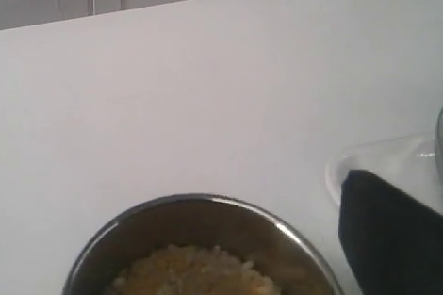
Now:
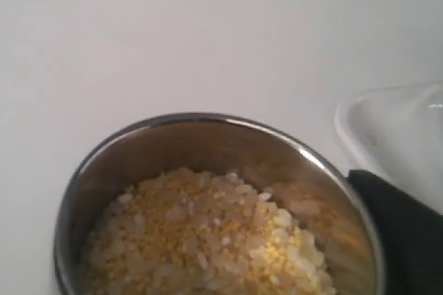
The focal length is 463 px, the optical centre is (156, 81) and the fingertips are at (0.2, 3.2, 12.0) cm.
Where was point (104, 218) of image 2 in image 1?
out of view
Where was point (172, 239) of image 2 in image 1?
out of view
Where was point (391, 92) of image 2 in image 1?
[379, 146]
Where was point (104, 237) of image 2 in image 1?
out of view
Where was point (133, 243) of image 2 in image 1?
out of view
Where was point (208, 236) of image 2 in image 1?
out of view
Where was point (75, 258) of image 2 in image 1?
out of view
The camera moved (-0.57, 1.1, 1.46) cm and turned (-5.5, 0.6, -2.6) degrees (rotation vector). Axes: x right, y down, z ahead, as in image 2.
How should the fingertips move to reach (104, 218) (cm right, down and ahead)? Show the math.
Match in image 1: out of view, so can't triangulate
Estimated depth ≈ 11.6 cm
Right of the camera = (x − centre x) × depth / focal length = (104 − 156) × 11.6 / 463 = -1.3 cm
Down from the camera = (y − centre y) × depth / focal length = (218 − 81) × 11.6 / 463 = 3.4 cm
From the fingertips = (right, down, depth) − fingertips = (-1.3, 3.4, 11.6) − (0.2, 3.2, 12.0) = (-1.5, 0.2, -0.4) cm
If I closed now, would that point be between the fingertips? yes
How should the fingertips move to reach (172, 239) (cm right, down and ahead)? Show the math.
Match in image 1: out of view, so can't triangulate
Estimated depth ≈ 11.1 cm
Right of the camera = (x − centre x) × depth / focal length = (172 − 156) × 11.1 / 463 = 0.4 cm
Down from the camera = (y − centre y) × depth / focal length = (239 − 81) × 11.1 / 463 = 3.8 cm
From the fingertips = (right, down, depth) − fingertips = (0.4, 3.8, 11.1) − (0.2, 3.2, 12.0) = (0.2, 0.6, -0.9) cm
If I closed now, would that point be between the fingertips? yes
